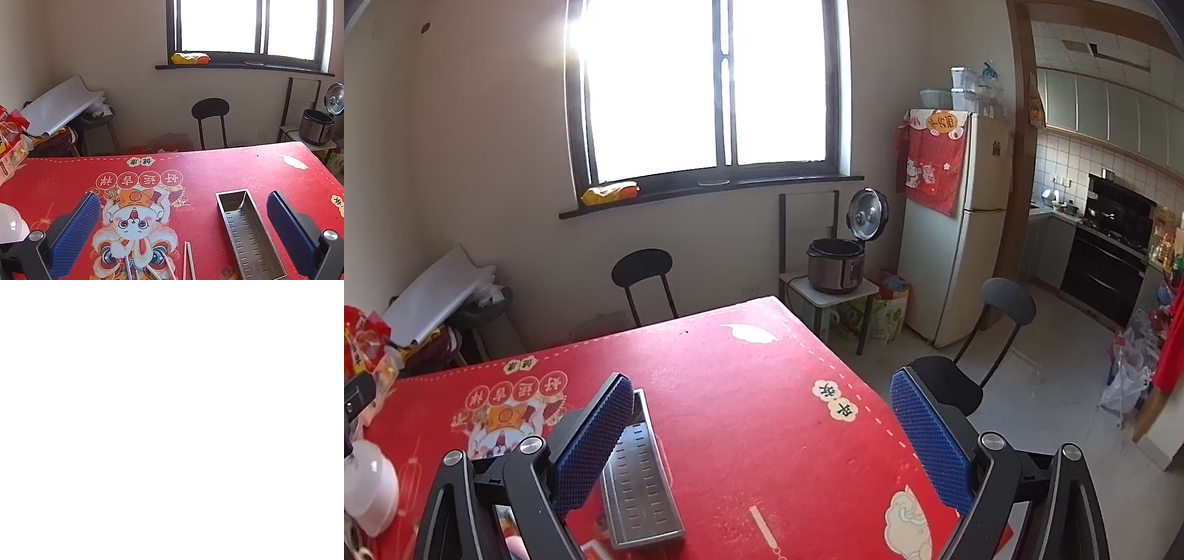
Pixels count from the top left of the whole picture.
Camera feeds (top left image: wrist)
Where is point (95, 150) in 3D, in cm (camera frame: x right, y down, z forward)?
(-60.5, 8.8, 152.8)

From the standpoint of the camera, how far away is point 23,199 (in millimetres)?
555

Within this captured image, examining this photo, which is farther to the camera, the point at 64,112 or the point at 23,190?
the point at 64,112

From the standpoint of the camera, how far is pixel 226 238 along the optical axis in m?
0.46

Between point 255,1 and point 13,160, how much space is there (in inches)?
71.55

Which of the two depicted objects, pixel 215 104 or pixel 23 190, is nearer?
pixel 23 190

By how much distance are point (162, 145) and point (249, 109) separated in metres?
0.73

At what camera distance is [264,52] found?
1407 mm

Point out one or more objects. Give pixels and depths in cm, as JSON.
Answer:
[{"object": "long rectangular slotted stainless-steel tray", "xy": [249, 237], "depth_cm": 44.8}, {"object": "red-clothed desk", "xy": [249, 165], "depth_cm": 69.8}, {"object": "black round-backed chair", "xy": [211, 108], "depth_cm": 120.0}]

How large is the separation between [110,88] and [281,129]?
4.630 ft

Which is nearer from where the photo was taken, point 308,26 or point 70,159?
point 70,159

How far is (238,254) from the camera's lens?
0.41 metres

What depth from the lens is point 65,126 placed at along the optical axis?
958 millimetres

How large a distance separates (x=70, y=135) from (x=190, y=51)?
100.0 centimetres

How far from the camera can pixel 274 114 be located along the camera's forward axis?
1.55 m

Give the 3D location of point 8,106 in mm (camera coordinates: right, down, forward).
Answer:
(-866, -163, 814)

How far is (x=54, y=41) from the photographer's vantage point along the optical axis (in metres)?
1.15

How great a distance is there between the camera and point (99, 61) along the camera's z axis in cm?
125.9
